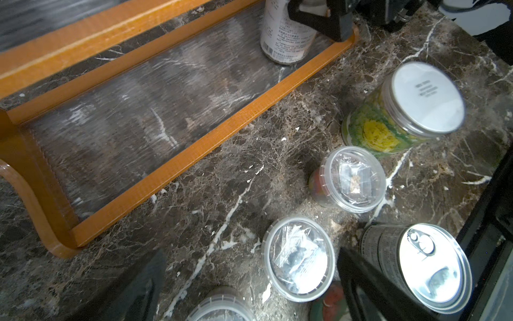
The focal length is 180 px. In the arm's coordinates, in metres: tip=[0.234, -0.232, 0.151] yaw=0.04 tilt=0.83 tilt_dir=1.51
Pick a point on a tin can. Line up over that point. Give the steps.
Tin can: at (419, 256)
Spot straight below the gripper: (240, 240)
Gap right in the image ≈ 0.180 m
Gap up in the image ≈ -0.012 m
Image right, in the arm's axes = (cos(yaw), sin(yaw)) = (cos(0.04), sin(0.04)) = (0.999, 0.040)
Image up, in the arm's axes = (-sin(yaw), cos(yaw)) = (-0.040, 0.999)
Move = gap right × image right + gap up × image up = 0.180 × (0.999, 0.040) + (-0.012) × (-0.040, 0.999) = (0.180, -0.005) m
Goal = tip + move = (0.234, -0.232) + (0.180, -0.005) = (0.414, -0.237) m
Length of the move = √(0.180² + (-0.005)²) = 0.180 m
Lined up already (within 0.02 m)? 0.180 ≥ 0.02, so no
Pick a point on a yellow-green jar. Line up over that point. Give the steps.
Yellow-green jar: at (412, 110)
Spot straight below the gripper: (240, 240)
Gap right in the image ≈ 0.173 m
Gap up in the image ≈ 0.121 m
Image right, in the arm's axes = (cos(yaw), sin(yaw)) = (cos(0.04), sin(0.04)) = (0.999, 0.040)
Image up, in the arm's axes = (-sin(yaw), cos(yaw)) = (-0.040, 0.999)
Move = gap right × image right + gap up × image up = 0.173 × (0.999, 0.040) + 0.121 × (-0.040, 0.999) = (0.168, 0.128) m
Goal = tip + move = (0.234, -0.232) + (0.168, 0.128) = (0.402, -0.104) m
Length of the move = √(0.168² + 0.128²) = 0.211 m
Lined up already (within 0.02 m)? 0.211 ≥ 0.02, so no
